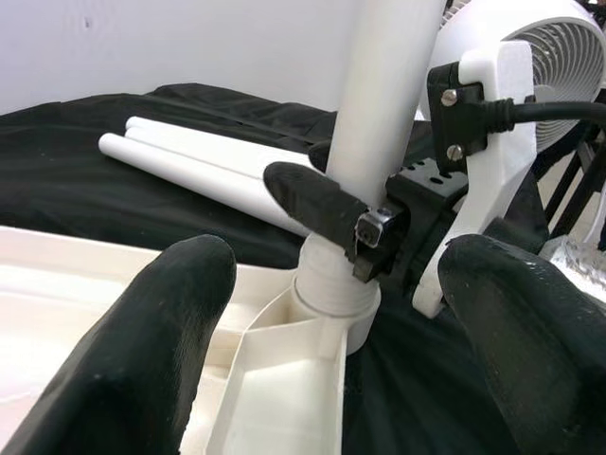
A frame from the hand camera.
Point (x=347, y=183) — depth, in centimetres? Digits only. 17.5
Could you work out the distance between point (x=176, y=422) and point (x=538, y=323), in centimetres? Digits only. 6.4
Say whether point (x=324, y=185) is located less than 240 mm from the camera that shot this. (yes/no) Yes
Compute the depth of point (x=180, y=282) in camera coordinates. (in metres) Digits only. 0.073
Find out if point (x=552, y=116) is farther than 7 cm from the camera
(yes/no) Yes
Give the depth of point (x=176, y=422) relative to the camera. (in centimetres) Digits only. 6.6
